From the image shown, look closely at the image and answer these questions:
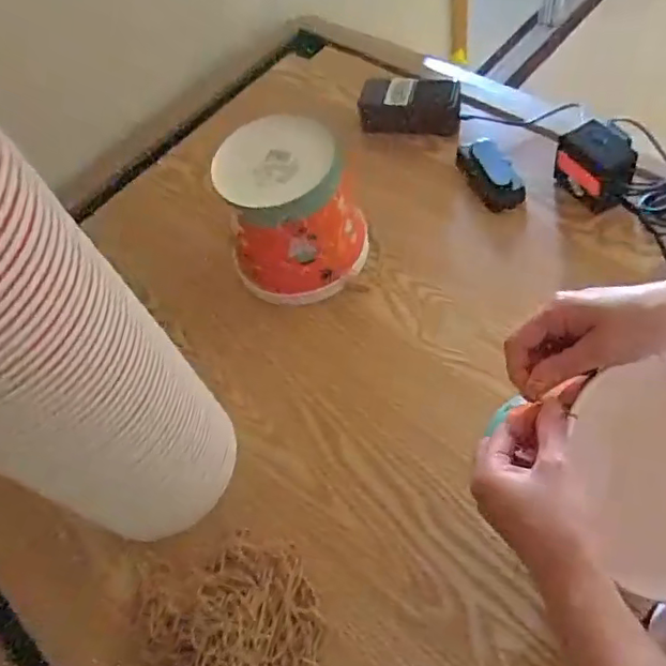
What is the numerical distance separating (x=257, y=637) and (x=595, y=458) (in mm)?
307

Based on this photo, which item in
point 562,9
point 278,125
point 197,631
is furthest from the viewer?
point 562,9

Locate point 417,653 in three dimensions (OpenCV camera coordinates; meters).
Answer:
(0.070, 0.266, 0.513)

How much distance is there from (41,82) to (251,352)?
969 millimetres

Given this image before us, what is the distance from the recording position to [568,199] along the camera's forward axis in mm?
724

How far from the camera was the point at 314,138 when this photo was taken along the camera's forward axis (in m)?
0.641

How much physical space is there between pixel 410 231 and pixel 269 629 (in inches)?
18.37

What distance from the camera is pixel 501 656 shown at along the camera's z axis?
50.4 cm

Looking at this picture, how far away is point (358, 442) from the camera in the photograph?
2.034ft

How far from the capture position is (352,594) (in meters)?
0.543

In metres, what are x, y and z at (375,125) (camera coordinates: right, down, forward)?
(0.057, -0.277, 0.825)

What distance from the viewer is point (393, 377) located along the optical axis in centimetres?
64.8

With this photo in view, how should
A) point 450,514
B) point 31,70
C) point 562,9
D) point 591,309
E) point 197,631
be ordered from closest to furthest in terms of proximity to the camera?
point 591,309 < point 197,631 < point 450,514 < point 31,70 < point 562,9

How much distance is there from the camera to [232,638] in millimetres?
503

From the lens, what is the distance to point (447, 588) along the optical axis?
1.763 feet

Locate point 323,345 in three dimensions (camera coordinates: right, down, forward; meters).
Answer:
(-0.010, 0.014, 0.677)

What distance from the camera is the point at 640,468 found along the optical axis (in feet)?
1.468

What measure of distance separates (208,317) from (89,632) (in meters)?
0.346

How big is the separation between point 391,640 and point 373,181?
526mm

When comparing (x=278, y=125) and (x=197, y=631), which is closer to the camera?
(x=197, y=631)

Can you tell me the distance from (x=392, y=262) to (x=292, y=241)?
0.148 meters

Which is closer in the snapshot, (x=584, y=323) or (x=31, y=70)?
(x=584, y=323)

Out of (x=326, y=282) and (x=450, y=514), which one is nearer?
(x=450, y=514)
